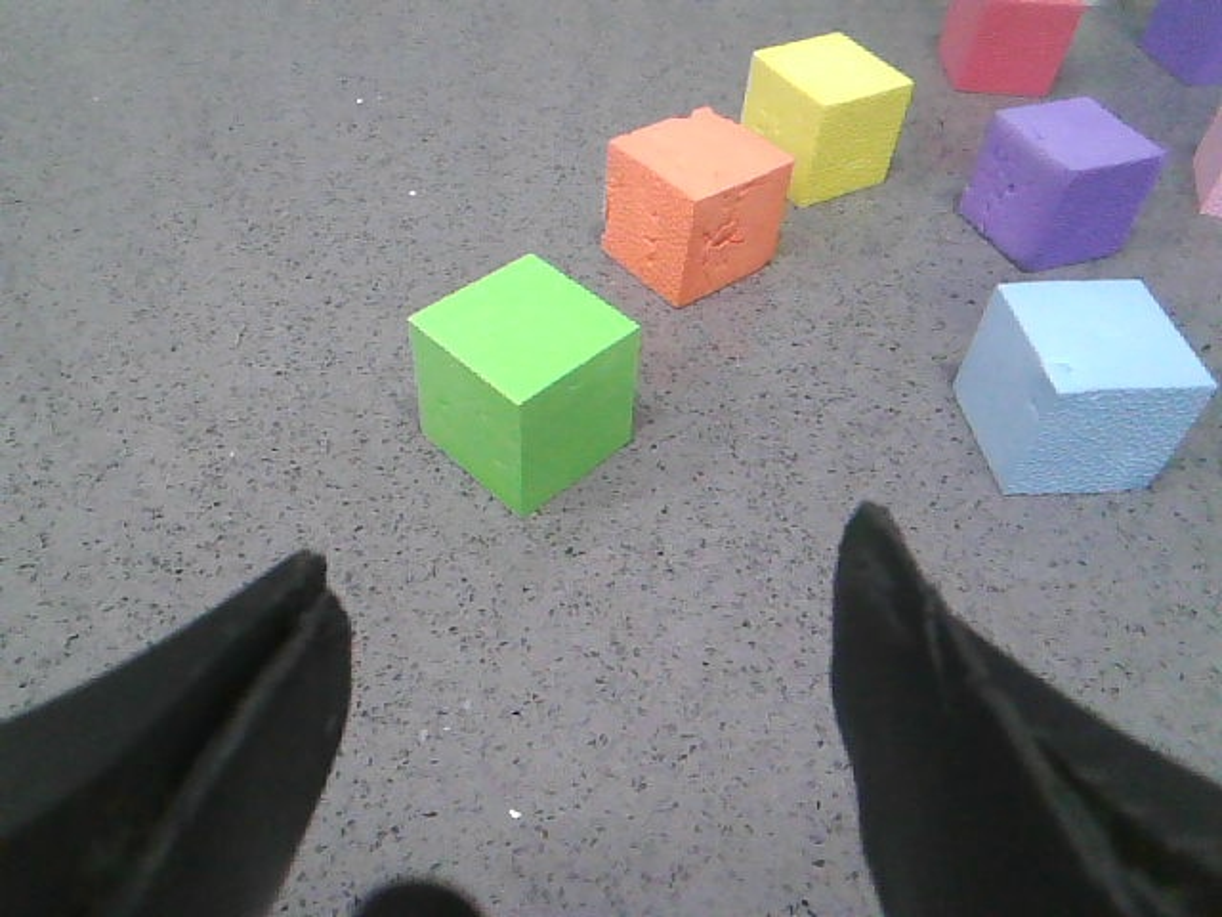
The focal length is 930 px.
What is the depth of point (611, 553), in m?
0.34
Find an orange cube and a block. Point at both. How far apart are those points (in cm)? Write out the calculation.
Orange cube: pixel (697, 186), depth ≈ 40.6 cm
Block: pixel (524, 358), depth ≈ 32.4 cm
Offset in the image plane ≈ 10.4 cm
Depth offset = 40.6 - 32.4 = 8.2 cm
Distance = sqrt(offset in the image plane^2 + depth offset^2) = sqrt(10.4^2 + 8.2^2) = 13.2 cm
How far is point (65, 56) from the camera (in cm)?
58.2
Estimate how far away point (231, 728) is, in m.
0.08
